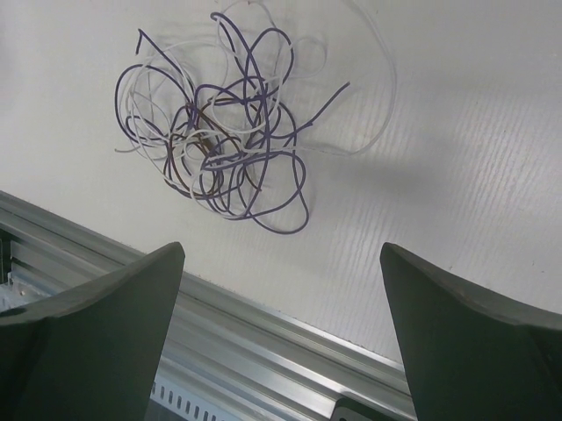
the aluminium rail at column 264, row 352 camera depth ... 0.305 metres
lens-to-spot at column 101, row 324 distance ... 0.086 metres
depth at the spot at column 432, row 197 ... 0.226 metres
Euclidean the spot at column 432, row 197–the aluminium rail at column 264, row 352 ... 0.194 metres
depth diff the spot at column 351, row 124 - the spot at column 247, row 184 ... -0.038 metres
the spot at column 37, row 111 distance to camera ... 0.345 metres
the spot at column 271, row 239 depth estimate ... 0.277 metres
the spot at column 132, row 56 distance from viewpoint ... 0.288 metres
